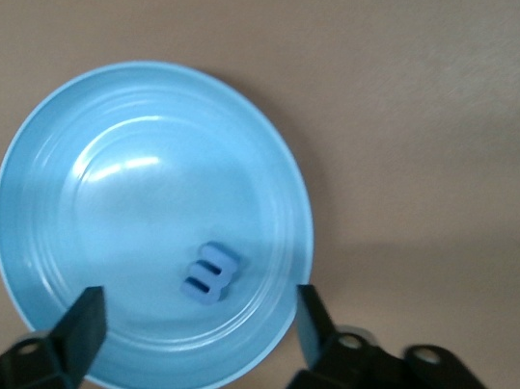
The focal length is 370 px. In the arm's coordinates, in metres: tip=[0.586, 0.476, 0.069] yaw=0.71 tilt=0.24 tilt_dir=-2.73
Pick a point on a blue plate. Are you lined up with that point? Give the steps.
Blue plate: pixel (148, 181)
Where the gripper would land: (229, 255)
Gap right in the image: about -0.054 m
Gap up in the image: about 0.043 m
Image right, in the arm's axes = (cos(yaw), sin(yaw)) = (cos(0.71), sin(0.71)) = (0.758, 0.652)
Image up, in the arm's axes = (-sin(yaw), cos(yaw)) = (-0.652, 0.758)
Move = gap right * image right + gap up * image up = -0.054 * (0.758, 0.652) + 0.043 * (-0.652, 0.758) = (-0.069, -0.003) m
New position = tip + move = (0.586, 0.476) + (-0.069, -0.003) = (0.517, 0.473) m
Distance to move = sqrt((-0.069)^2 + (-0.003)^2) = 0.069 m
Lined up (within 0.02 m)? 0.069 >= 0.02, so no
